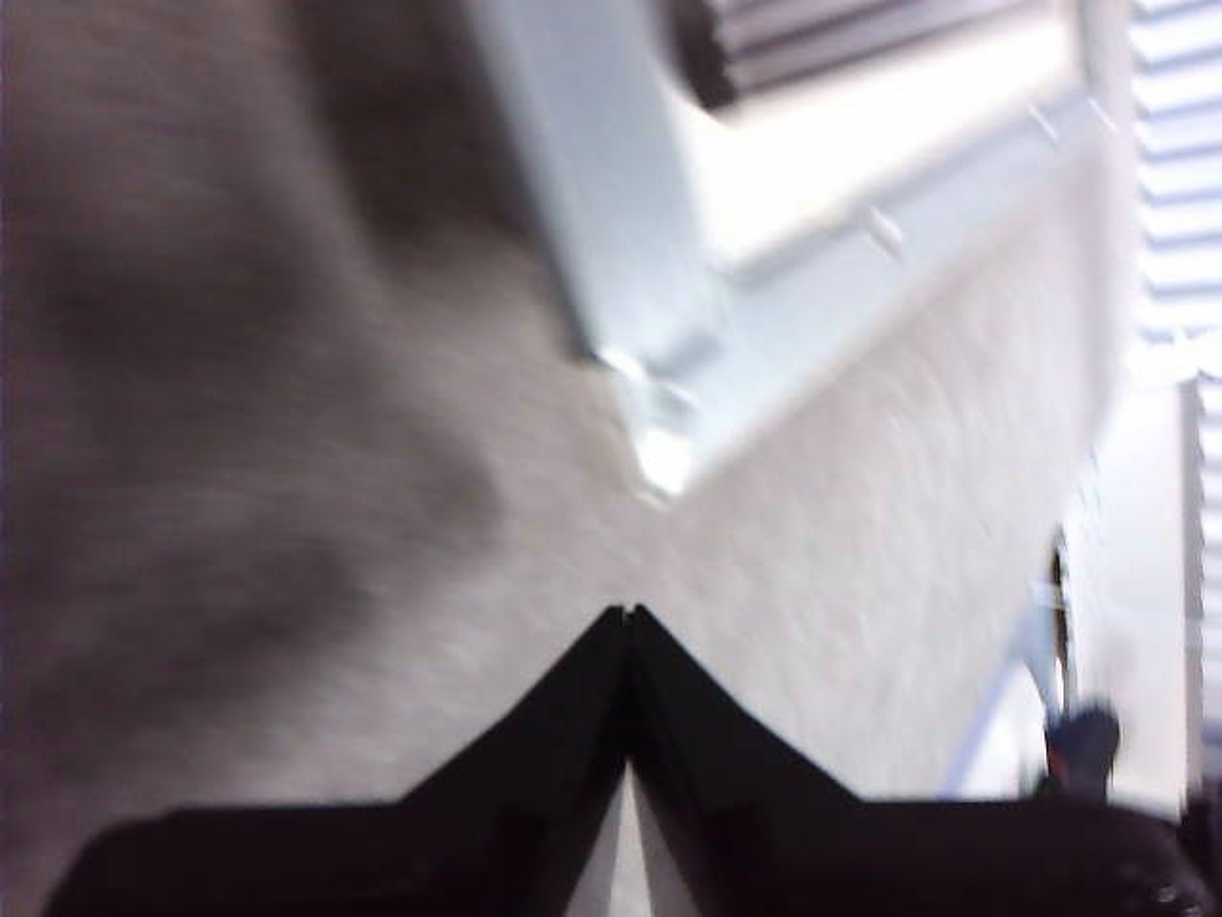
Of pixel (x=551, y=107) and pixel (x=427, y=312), pixel (x=551, y=107) is higher.
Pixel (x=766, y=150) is 42mm above the floor.
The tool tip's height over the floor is 37mm.
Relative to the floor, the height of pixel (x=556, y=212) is 45mm.
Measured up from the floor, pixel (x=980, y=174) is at 46mm.
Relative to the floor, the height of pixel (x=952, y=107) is 43mm.
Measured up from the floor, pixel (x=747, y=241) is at 44mm.
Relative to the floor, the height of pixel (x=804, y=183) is 43mm.
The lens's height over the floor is 112mm.
